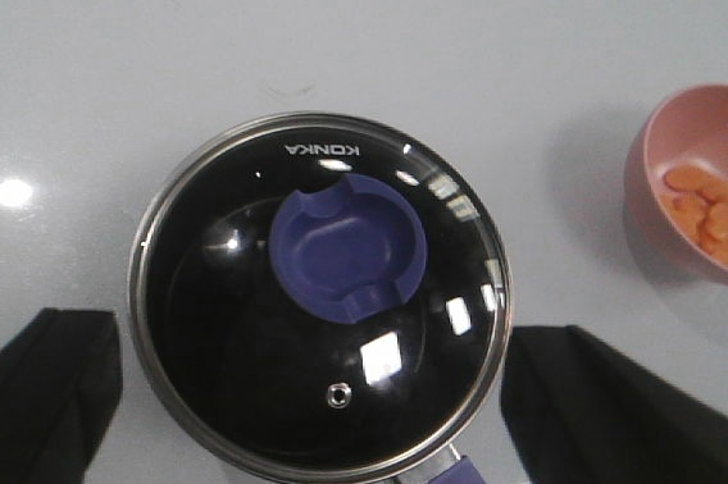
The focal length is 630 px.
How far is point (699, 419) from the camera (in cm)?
7.8
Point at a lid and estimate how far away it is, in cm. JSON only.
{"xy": [318, 307], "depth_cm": 23.0}
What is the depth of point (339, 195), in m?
0.249
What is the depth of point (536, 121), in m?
0.450
